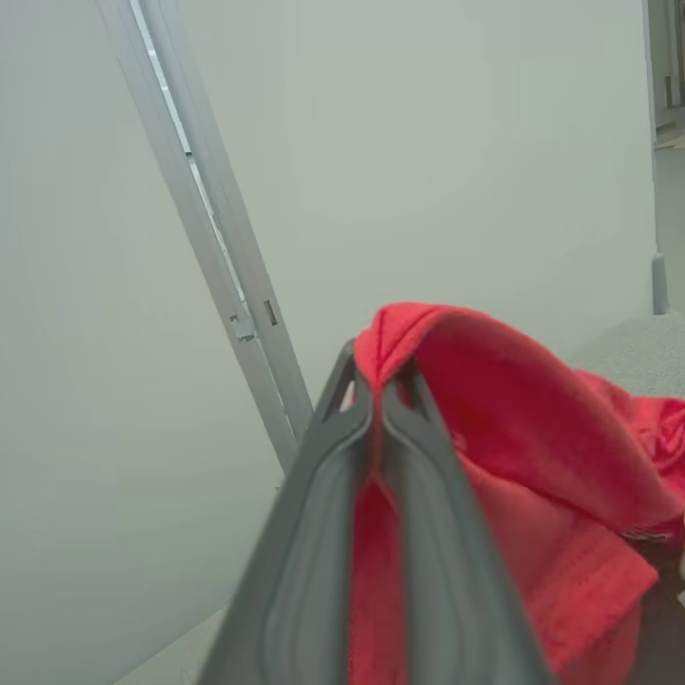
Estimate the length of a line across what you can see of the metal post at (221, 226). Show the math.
Actual size ≈ 7.4 cm
Opposite edges: (189, 237), (248, 217)
Size in pixels = √((248 - 189)² + (237 - 217)²) = 62 px
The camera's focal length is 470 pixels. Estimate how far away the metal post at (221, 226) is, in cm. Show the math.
Depth = focal length × actual size / size in pixels = 470 × 7.4 / 62 = 56.1 cm
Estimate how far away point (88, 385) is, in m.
0.504
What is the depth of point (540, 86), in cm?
81.7
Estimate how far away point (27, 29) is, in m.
0.429
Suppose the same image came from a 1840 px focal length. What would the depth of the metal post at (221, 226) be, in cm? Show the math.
Depth = focal length × actual size / size in pixels = 1840 × 7.4 / 62 = 219.6 cm
